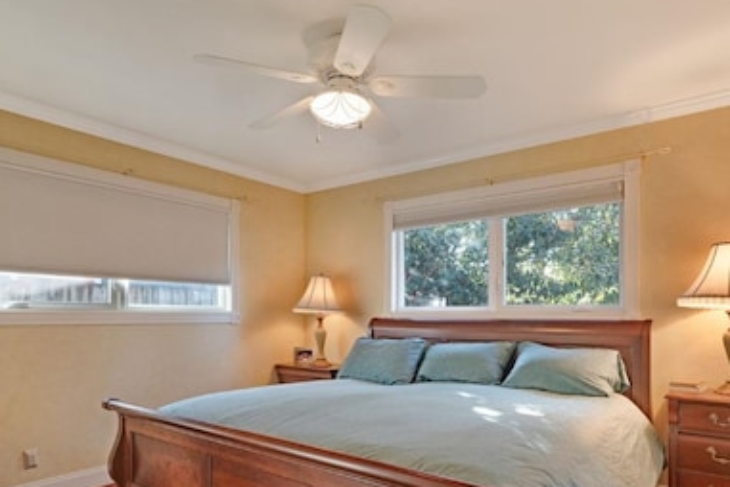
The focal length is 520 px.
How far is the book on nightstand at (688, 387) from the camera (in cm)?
301.1
